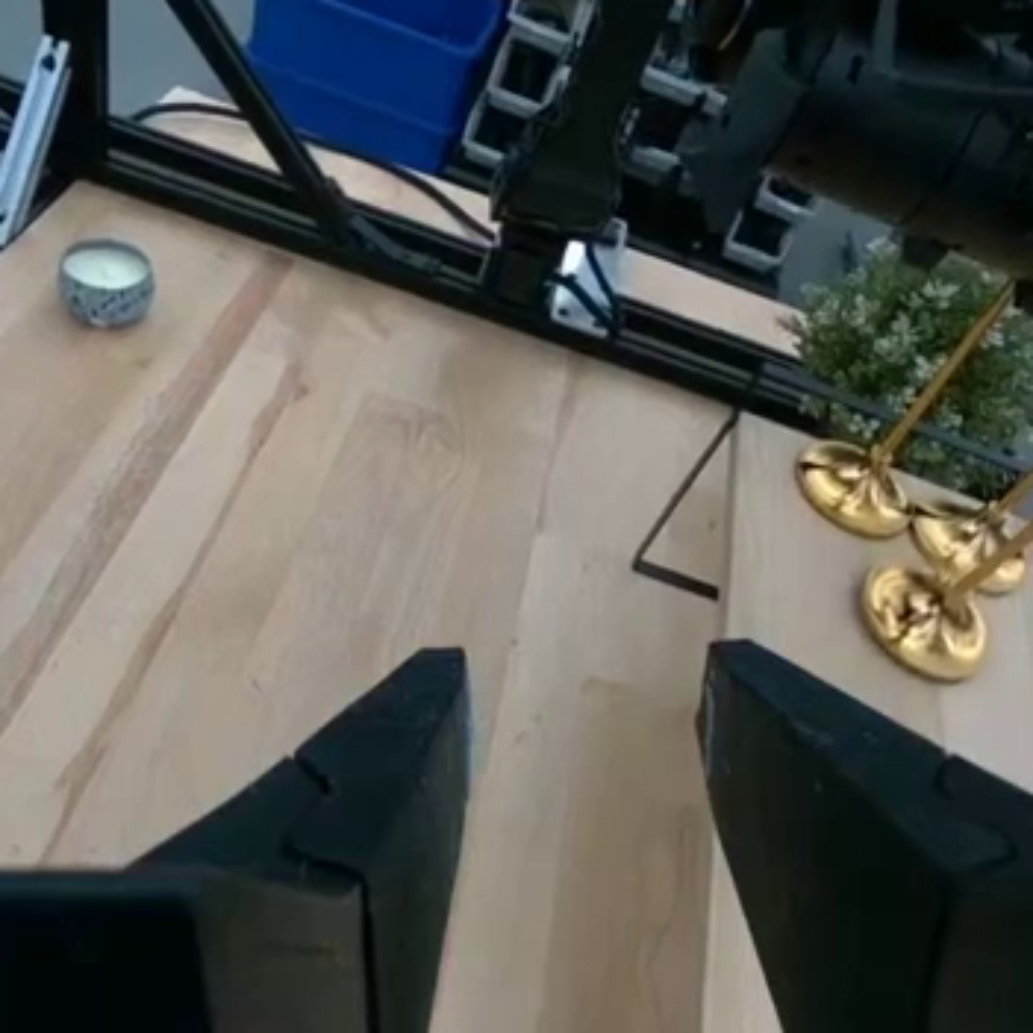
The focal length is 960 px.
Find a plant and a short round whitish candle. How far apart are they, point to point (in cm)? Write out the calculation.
Plant: at (884, 322), depth ≈ 61.7 cm
Short round whitish candle: at (107, 281), depth ≈ 63.9 cm
Offset in the image plane ≈ 51.4 cm
Depth offset = 63.9 − 61.7 = 2.2 cm
Distance = √(offset in the image plane² + depth offset²) = √(51.4² + 2.2²) = 51.4 cm
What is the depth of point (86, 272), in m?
0.64
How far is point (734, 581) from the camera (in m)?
0.45
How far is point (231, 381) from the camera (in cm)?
65.9
